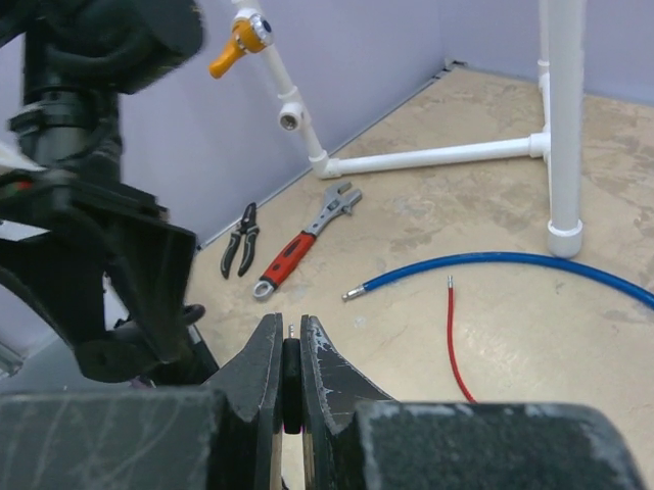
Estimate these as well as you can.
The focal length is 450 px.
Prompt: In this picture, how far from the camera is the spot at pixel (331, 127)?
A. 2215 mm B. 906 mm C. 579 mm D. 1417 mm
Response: B

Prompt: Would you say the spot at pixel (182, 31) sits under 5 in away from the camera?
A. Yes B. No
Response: B

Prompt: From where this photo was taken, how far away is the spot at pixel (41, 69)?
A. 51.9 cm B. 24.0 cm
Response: B

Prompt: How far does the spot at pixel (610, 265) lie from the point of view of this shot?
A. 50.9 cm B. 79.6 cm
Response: A

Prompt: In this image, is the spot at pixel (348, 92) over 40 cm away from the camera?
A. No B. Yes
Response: B

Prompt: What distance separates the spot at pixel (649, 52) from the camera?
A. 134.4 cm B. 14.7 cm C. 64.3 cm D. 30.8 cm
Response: C

